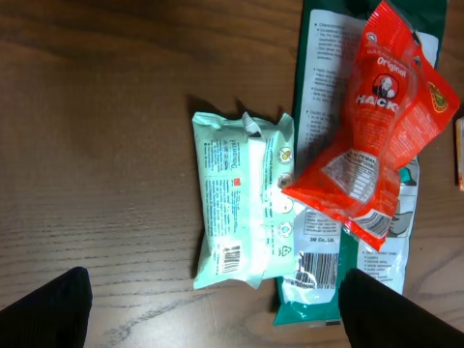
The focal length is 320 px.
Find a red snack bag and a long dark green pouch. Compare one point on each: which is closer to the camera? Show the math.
Red snack bag: pixel (400, 101), depth ≈ 21.2 cm
Long dark green pouch: pixel (330, 251), depth ≈ 26.4 cm
Comparison: 21.2 < 26.4
Answer: red snack bag
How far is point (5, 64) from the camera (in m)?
0.197
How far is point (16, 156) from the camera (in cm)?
20.5
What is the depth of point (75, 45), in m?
0.208
